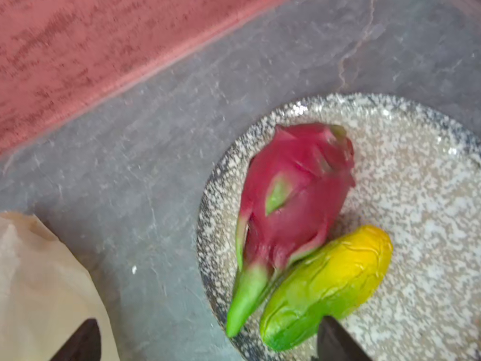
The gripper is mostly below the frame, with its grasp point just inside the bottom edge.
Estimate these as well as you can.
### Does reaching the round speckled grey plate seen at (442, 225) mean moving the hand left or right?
right

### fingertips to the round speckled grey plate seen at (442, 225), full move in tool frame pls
right 7.9 inches; down 3.1 inches; forward 6.1 inches

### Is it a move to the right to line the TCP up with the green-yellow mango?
yes

